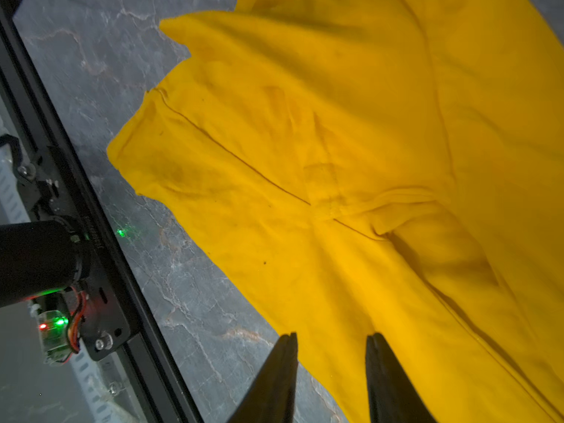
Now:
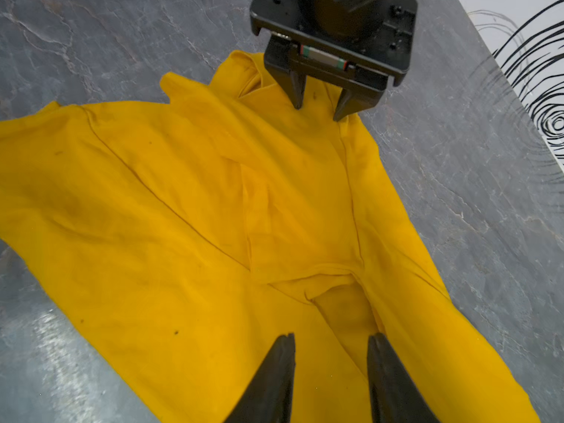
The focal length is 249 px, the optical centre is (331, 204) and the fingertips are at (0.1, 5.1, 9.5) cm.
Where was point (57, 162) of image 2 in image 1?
[163, 140]
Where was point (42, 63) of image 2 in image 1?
[148, 42]
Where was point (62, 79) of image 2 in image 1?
[160, 49]
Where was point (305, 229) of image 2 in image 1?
[367, 148]
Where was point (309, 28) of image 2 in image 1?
out of view
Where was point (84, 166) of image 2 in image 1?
[177, 138]
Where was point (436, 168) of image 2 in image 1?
out of view
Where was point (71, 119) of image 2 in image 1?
[155, 101]
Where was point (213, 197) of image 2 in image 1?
[264, 136]
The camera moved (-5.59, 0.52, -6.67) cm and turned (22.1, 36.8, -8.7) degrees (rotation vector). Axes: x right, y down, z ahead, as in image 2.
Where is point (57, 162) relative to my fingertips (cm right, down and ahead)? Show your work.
In image 1: (163, 140)
Lens distortion: small
Corrected for the turn = (163, 140) rotated by (-22.1, -36.8, 8.7) degrees = (-284, 147)
Shift in x = -284 - 57 = -341 px
Pixels from centre = -284 - 331 = -615 px
Depth = (focal length * move right - pixels from centre * move ahead) / shift = (249 * (-5.59) - (-615) * (-6.67)) / (-341) = (-1391.91 - 4102.05) / (-341) = -5493.96 / (-341) = 16.1 cm
Right of the camera ≈ -17.8 cm
Down from the camera ≈ -2.5 cm
Offset = (right, down, depth) - fingertips = (-17.8, -2.5, 16.1) - (0.1, 5.1, 9.5) = (-17.9, -7.6, 6.6) cm
If I closed now, would that point be between the fingertips? no
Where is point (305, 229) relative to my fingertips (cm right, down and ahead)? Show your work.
In image 1: (367, 148)
Lens distortion: small
Corrected for the turn = (367, 148) rotated by (-22.1, -36.8, 8.7) degrees = (196, 241)
Shift in x = 196 - 305 = -109 px
Pixels from centre = 196 - 331 = -135 px
Depth = (focal length * move right - pixels from centre * move ahead) / shift = (249 * (-5.59) - (-135) * (-6.67)) / (-109) = (-1391.91 - 900.45) / (-109) = -2292.36 / (-109) = 21.0 cm
Right of the camera = (x - centre x) * depth / focal length = (305 - 331) * 21.0 / 249 = -2.2 cm
Down from the camera = (y - centre y) * depth / focal length = (229 - 204) * 21.0 / 249 = 2.1 cm
Offset = (right, down, depth) - fingertips = (-2.2, 2.1, 21.0) - (0.1, 5.1, 9.5) = (-2.3, -3.0, 11.5) cm
If I closed now, would that point be between the fingertips? no
